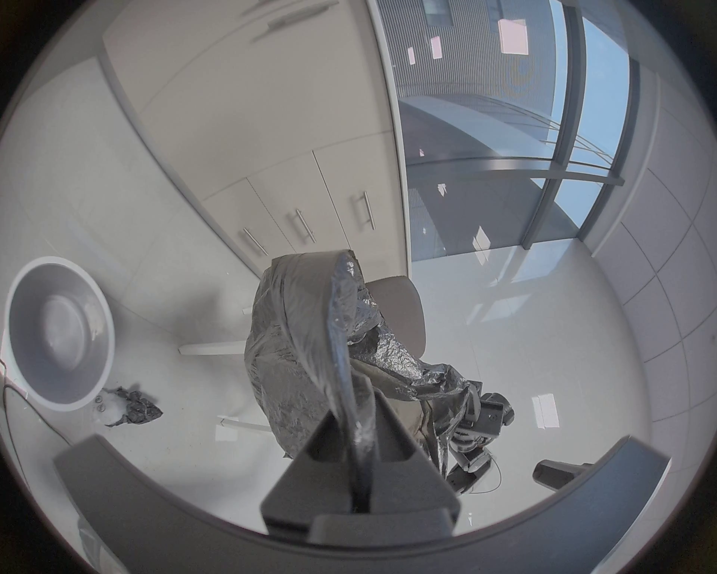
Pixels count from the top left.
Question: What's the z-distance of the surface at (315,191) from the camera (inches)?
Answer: ~22.0 in

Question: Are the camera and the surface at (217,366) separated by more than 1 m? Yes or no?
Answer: no

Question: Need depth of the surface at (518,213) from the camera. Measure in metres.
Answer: ~1.210 m

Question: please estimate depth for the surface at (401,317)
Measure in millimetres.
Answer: ~730 mm

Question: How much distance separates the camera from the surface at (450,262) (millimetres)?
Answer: ~1611 mm

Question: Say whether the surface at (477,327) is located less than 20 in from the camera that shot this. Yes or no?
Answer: no

